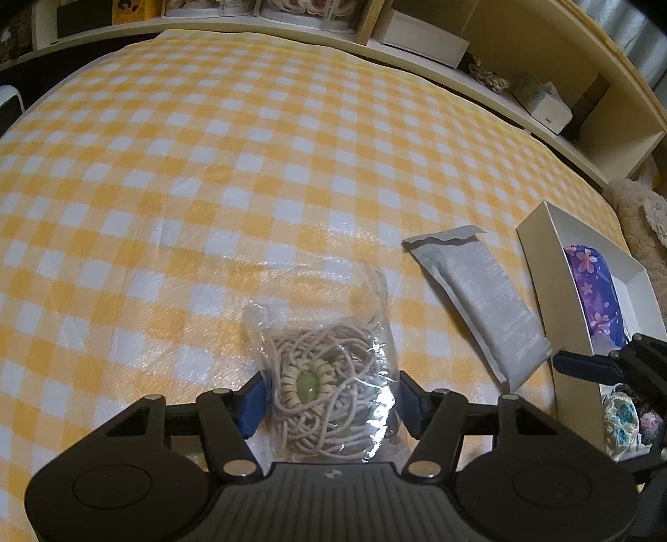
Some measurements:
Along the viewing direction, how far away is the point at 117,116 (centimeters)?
21.8 centimeters
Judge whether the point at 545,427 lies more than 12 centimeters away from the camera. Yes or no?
no
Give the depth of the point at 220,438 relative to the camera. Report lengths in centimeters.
6.7 centimeters
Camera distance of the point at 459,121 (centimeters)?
39.5 centimeters
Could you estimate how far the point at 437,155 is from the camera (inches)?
12.8 inches
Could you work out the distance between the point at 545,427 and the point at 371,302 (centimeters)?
14.5 centimeters
